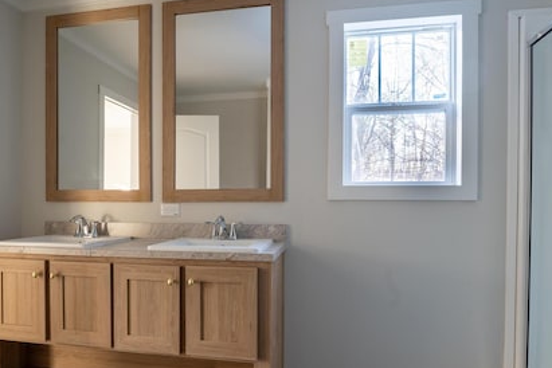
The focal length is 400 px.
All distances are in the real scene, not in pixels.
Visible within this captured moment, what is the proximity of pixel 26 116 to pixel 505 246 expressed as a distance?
2876 mm

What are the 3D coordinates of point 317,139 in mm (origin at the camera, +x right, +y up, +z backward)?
(219, 240, -2212)

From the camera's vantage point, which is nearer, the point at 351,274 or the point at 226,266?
the point at 226,266

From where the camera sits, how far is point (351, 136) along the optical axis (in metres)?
2.25

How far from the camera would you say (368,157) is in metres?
2.24

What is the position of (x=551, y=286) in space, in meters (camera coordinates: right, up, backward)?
(1.27, -0.48, -1.91)

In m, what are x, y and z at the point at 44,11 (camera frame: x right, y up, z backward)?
(-1.46, 1.08, -2.48)

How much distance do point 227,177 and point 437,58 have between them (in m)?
1.29

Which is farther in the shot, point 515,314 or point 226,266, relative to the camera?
point 515,314

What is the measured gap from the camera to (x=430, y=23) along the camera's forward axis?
2214 millimetres

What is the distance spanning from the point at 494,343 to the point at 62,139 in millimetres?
2710

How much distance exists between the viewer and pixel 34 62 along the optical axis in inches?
97.6

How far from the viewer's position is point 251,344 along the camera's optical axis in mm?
1665

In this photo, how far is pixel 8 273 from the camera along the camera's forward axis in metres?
1.87

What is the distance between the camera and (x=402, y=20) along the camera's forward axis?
2.19 metres

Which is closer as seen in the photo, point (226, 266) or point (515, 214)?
point (226, 266)

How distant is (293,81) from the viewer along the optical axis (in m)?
2.24

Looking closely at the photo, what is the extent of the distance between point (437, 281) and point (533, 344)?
1.65ft

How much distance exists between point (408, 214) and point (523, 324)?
74 centimetres

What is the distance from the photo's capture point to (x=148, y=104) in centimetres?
233

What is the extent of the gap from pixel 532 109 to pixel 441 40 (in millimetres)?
569
